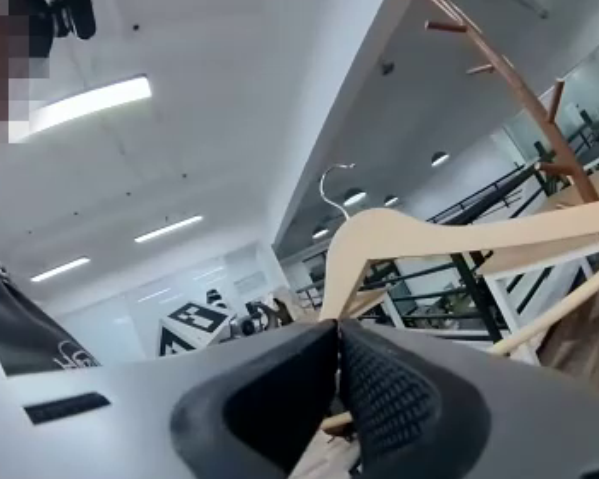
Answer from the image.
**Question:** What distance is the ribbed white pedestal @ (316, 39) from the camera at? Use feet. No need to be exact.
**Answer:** Not visible

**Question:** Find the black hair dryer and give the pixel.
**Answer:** Not in the image

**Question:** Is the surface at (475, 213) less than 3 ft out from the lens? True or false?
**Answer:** False

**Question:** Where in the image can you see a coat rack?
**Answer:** (553, 135)

